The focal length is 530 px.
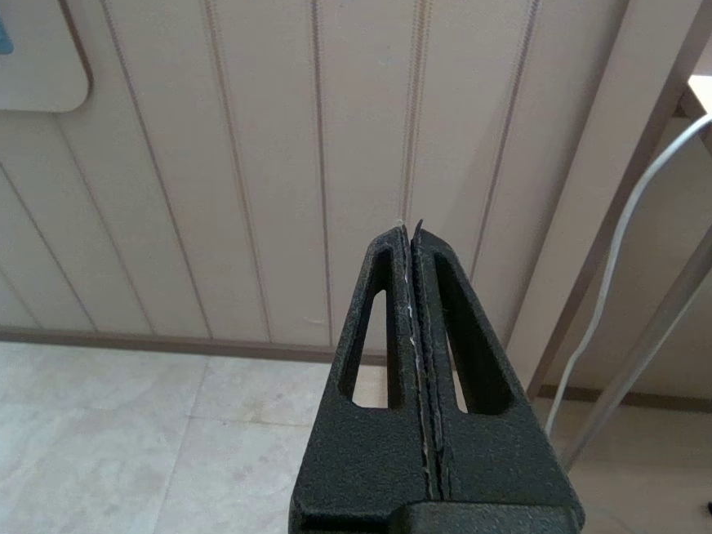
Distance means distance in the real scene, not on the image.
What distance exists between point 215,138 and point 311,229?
19.5 centimetres

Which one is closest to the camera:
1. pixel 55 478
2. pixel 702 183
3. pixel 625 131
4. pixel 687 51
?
pixel 687 51

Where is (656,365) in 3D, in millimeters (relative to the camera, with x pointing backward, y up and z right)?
(-910, -171, 522)

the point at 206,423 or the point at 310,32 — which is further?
the point at 206,423

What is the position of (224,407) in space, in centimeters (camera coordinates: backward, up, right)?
(-97.0, -25.5, -23.7)

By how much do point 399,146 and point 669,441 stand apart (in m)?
0.72

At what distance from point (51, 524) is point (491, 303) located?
0.80 metres

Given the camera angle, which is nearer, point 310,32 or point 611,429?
point 310,32

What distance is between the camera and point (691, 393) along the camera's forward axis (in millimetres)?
959

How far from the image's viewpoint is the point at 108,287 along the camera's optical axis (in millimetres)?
936

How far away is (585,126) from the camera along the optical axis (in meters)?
0.62

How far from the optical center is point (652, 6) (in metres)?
0.46

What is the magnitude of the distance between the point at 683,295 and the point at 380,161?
406 mm

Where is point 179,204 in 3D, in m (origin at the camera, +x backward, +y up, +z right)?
(-0.793, 0.092, -0.261)

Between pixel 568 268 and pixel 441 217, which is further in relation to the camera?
pixel 441 217

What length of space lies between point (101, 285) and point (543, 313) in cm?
73.3

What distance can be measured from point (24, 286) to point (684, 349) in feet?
3.75

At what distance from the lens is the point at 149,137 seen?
712 mm

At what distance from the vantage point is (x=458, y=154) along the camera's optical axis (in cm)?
69.6

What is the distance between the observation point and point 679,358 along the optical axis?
88.8cm

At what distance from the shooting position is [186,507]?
85.2 cm

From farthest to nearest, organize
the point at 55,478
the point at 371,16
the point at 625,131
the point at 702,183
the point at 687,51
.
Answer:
the point at 55,478
the point at 702,183
the point at 371,16
the point at 625,131
the point at 687,51

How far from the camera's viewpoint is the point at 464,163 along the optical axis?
0.70 meters
